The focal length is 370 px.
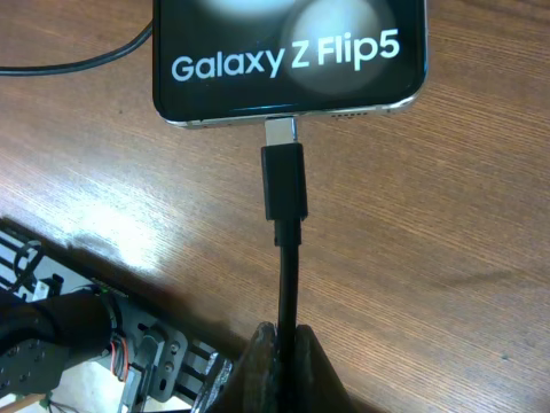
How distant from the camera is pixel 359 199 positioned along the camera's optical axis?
30.1cm

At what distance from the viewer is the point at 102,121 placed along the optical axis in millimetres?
393

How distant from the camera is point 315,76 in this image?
0.265 feet

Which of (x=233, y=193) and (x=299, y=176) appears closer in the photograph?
(x=299, y=176)

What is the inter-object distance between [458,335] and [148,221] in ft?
0.958

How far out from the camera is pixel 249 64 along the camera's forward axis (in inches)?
3.33

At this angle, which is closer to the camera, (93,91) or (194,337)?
(194,337)

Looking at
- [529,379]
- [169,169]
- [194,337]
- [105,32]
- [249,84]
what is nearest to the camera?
[249,84]

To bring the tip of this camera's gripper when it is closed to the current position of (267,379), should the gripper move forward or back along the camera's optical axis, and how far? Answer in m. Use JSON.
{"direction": "back", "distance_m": 0.030}

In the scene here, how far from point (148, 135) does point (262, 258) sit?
0.169 meters

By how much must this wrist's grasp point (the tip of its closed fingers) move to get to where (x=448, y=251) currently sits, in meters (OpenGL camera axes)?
(0.128, 0.000, -0.182)

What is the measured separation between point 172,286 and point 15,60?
0.327 m

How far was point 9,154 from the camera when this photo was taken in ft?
1.438

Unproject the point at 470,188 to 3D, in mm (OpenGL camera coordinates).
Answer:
(146, 13, -272)

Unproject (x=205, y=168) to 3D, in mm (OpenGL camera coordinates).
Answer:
(-64, 36, -350)

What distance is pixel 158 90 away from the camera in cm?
8.9

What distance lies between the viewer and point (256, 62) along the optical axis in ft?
0.276

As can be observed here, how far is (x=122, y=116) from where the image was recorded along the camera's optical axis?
0.384 meters

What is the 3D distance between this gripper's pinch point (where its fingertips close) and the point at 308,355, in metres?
0.023

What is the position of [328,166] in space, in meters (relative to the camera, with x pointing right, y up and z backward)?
(0.045, 0.033, -0.310)

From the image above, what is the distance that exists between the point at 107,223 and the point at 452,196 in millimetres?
327

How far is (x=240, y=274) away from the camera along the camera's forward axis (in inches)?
13.23

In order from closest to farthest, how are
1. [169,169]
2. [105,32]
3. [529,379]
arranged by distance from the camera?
[529,379] → [169,169] → [105,32]

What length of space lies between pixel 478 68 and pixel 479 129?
4.6 centimetres

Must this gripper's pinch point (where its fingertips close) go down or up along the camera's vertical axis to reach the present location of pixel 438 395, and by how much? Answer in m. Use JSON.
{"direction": "down", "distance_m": 0.109}

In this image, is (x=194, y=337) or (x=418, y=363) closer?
(x=418, y=363)
